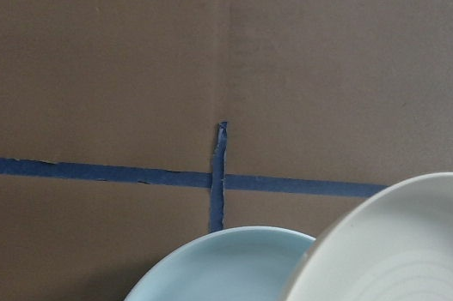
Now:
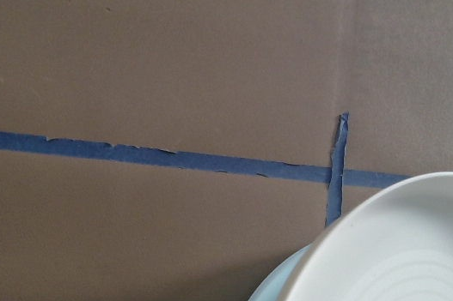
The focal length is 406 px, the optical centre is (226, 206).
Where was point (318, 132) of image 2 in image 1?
[198, 140]
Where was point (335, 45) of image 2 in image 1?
[212, 58]
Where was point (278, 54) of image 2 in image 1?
[156, 68]
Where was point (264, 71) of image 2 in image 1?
[142, 84]
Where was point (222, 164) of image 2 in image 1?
[102, 173]
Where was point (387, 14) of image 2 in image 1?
[262, 27]
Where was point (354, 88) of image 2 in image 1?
[232, 98]
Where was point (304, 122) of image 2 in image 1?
[184, 131]
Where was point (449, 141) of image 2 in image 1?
[327, 143]
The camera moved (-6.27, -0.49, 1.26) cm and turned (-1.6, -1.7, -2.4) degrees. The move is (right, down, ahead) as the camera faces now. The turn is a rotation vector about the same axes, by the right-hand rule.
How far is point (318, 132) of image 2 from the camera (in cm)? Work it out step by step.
Match in image 1: (198, 140)
Lens distortion: small
Corrected for the turn = (198, 140) rotated by (1.6, 1.7, 2.4) degrees = (213, 128)
Disparity in x = 213 - 318 = -105 px
Pixels from centre = 213 - 226 = -13 px
Depth = (focal length * move right - pixels from centre * move ahead) / disparity = (406 * (-6.27) - (-13) * 1.26) / (-105) = (-2545.62 - (-16.38)) / (-105) = -2529.24 / (-105) = 24.1 cm
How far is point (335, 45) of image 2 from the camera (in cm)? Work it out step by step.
Match in image 1: (212, 58)
Lens distortion: small
Corrected for the turn = (212, 58) rotated by (1.6, 1.7, 2.4) degrees = (230, 45)
Disparity in x = 230 - 335 = -105 px
Pixels from centre = 230 - 226 = 4 px
Depth = (focal length * move right - pixels from centre * move ahead) / disparity = (406 * (-6.27) - 4 * 1.26) / (-105) = (-2545.62 - 5.04) / (-105) = -2550.66 / (-105) = 24.3 cm
